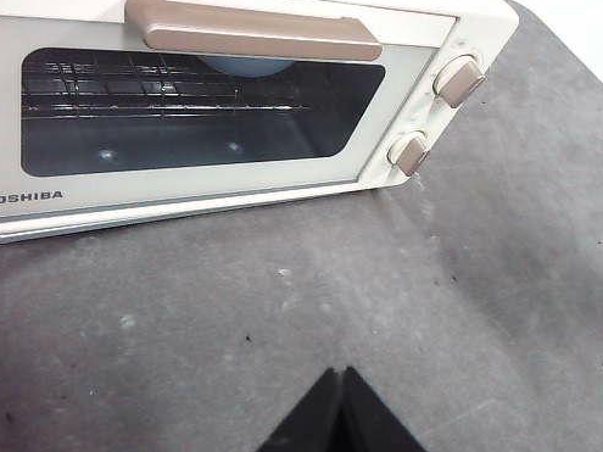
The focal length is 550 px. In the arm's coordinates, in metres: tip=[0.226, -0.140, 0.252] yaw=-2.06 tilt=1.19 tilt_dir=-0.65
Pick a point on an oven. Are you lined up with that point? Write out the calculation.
Oven: at (152, 139)
Spot straight below the gripper: below the picture
Error right in the picture ~ -0.079 m
Error up in the picture ~ 0.227 m
Picture right, in the arm's axes = (cos(yaw), sin(yaw)) = (cos(-2.06), sin(-2.06)) = (-0.470, -0.883)
Picture up, in the arm's axes = (-sin(yaw), cos(yaw)) = (0.883, -0.470)
Move = error right * picture right + error up * picture up = -0.079 * (-0.470, -0.883) + 0.227 * (0.883, -0.470) = (0.238, -0.037) m
Target = tip + move = (0.226, -0.140) + (0.238, -0.037) = (0.464, -0.177) m
Distance to move = sqrt(0.238**2 + (-0.037)**2) = 0.241 m
Lined up (within 0.02 m)? 0.241 >= 0.02, so no
